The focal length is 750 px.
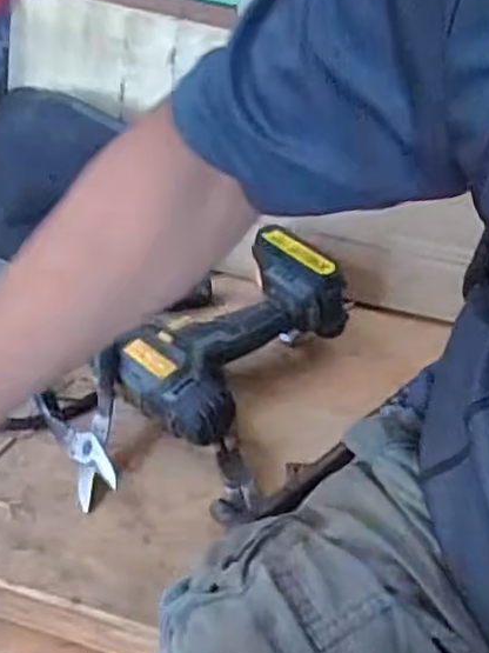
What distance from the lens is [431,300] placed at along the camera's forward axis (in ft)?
2.44

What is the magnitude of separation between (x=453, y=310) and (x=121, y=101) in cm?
39.8

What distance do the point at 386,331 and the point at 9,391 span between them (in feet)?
1.53

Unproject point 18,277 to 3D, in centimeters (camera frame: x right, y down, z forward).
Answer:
(-10.4, -2.3, 34.4)

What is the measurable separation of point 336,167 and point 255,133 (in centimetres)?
3.7

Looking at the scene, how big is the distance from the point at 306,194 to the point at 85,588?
1.122 feet

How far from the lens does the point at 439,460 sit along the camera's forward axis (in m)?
0.38

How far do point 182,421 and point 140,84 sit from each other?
14.57 inches

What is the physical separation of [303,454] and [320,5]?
1.382ft

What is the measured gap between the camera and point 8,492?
0.59 metres

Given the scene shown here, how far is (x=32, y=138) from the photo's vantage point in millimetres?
702

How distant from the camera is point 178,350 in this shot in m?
0.63

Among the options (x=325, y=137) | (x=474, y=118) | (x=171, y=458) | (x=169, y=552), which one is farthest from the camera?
(x=171, y=458)

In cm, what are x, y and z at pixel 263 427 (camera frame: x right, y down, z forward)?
(1.6, 8.5, 64.3)

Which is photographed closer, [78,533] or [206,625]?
[206,625]

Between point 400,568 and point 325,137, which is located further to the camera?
point 400,568

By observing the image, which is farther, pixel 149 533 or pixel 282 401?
pixel 282 401

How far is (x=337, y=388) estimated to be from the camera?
690 millimetres

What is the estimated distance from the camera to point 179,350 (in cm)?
63.1

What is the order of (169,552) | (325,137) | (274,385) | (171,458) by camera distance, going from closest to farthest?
(325,137) → (169,552) → (171,458) → (274,385)

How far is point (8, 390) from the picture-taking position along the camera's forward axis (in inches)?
13.93

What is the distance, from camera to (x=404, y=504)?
0.39m

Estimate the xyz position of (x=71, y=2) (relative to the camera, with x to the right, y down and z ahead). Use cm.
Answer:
(-17.7, -33.0, 74.8)
